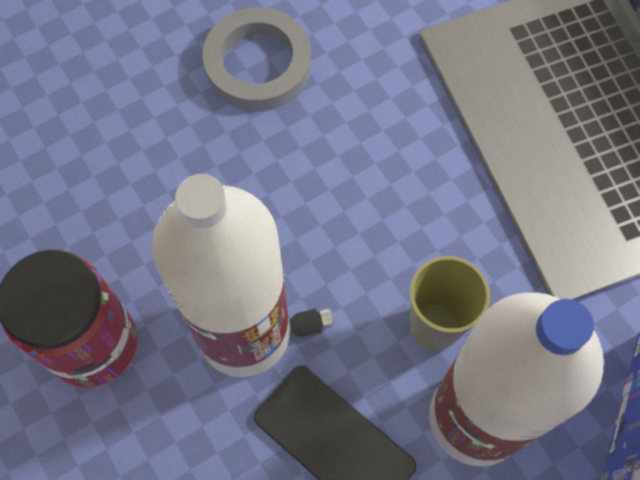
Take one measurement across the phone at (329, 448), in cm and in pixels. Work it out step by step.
True span ≈ 6.7 cm
Edges: (310, 471), (359, 413)
Span in pixels = √((359 - 310)² + (471 - 413)²) = 76 px
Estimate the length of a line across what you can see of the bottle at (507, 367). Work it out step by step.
True span ≈ 8.7 cm
Edges: (478, 322), (548, 430)
Span in pixels = √((548 - 478)² + (430 - 322)²) = 129 px
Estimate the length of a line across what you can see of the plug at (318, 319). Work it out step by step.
True span ≈ 4.0 cm
Edges: (291, 327), (333, 316)
Span in pixels = √((333 - 291)² + (327 - 316)²) = 43 px
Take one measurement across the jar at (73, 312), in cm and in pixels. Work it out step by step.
True span ≈ 8.2 cm
Edges: (30, 356), (105, 281)
Span in pixels = √((105 - 30)² + (356 - 281)²) = 106 px
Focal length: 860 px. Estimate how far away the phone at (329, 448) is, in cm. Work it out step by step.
Distance from the camera = focal length · true span / span in pixels = 860 · 6.7 / 76 = 75.8 cm
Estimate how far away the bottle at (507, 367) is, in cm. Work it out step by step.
Distance from the camera = focal length · true span / span in pixels = 860 · 8.7 / 129 = 58.0 cm
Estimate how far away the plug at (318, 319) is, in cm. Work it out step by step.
Distance from the camera = focal length · true span / span in pixels = 860 · 4.0 / 43 = 80.0 cm
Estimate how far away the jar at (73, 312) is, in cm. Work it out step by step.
Distance from the camera = focal length · true span / span in pixels = 860 · 8.2 / 106 = 66.5 cm
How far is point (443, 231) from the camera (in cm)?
85.1
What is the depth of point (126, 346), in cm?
76.9
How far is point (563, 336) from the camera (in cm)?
49.2
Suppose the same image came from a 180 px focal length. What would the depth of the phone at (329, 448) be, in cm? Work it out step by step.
Distance from the camera = focal length · true span / span in pixels = 180 · 6.7 / 76 = 15.9 cm
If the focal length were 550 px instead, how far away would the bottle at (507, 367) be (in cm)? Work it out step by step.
Distance from the camera = focal length · true span / span in pixels = 550 · 8.7 / 129 = 37.1 cm
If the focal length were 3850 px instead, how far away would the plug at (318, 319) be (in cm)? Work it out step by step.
Distance from the camera = focal length · true span / span in pixels = 3850 · 4.0 / 43 = 358.1 cm
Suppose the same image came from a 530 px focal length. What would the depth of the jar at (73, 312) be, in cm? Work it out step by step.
Distance from the camera = focal length · true span / span in pixels = 530 · 8.2 / 106 = 41.0 cm
